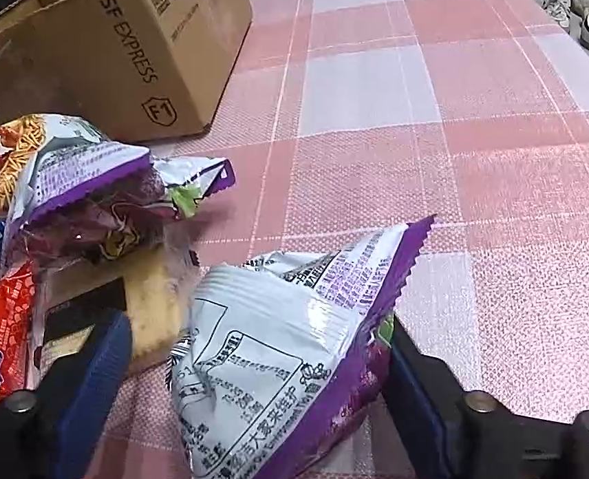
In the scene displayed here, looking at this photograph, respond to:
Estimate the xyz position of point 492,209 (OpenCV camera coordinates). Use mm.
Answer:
(76, -10, 150)

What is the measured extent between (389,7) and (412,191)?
0.179 m

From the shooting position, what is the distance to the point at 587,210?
0.451 ft

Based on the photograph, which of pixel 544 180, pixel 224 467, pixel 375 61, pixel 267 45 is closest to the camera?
pixel 224 467

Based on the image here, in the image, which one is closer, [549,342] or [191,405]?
[191,405]

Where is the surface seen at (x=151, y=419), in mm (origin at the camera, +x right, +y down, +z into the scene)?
(-48, 63, 131)

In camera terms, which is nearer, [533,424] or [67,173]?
[533,424]

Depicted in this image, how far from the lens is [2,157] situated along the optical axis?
0.520ft

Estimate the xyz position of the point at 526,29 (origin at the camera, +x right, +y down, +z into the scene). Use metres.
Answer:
(0.154, -0.130, 0.218)

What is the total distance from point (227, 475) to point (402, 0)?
31.1 centimetres

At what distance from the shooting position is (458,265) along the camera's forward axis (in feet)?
0.459

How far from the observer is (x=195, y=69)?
0.202m

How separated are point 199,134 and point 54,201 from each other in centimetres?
12.3

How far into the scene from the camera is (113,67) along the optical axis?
186 mm

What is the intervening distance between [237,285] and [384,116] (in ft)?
0.441

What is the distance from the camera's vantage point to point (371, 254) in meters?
0.095

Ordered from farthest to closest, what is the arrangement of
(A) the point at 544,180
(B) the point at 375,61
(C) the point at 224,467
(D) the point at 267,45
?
(D) the point at 267,45
(B) the point at 375,61
(A) the point at 544,180
(C) the point at 224,467

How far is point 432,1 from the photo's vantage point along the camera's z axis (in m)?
0.262

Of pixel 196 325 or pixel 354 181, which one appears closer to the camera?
pixel 196 325

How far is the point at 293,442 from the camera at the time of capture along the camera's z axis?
73 millimetres

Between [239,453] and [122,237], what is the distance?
0.101 meters

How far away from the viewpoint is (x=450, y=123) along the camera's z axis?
0.182 meters

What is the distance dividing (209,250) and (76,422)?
0.104m
